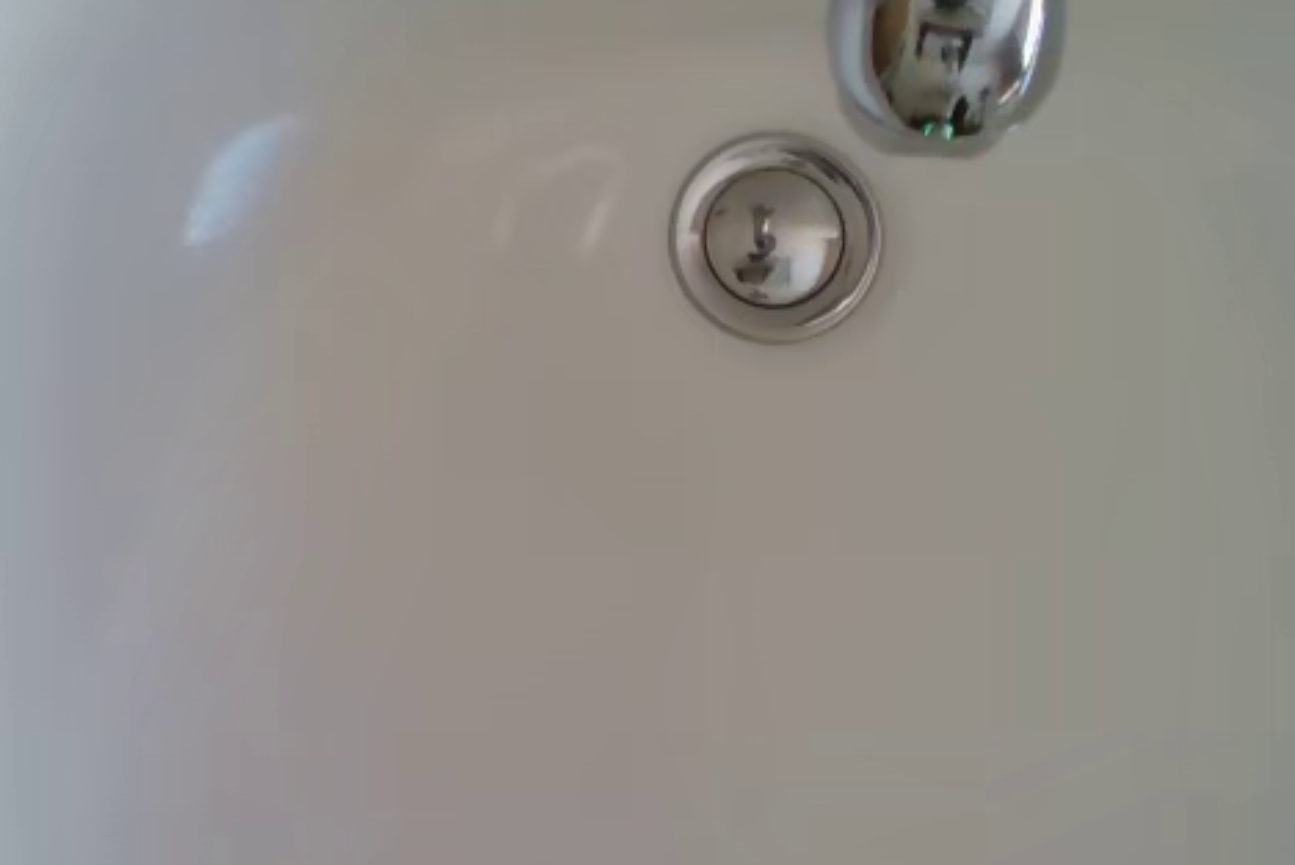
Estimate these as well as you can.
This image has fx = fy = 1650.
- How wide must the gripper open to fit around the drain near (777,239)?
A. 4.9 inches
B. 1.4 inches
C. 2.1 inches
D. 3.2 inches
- C
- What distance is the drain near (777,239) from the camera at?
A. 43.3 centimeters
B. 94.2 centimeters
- A
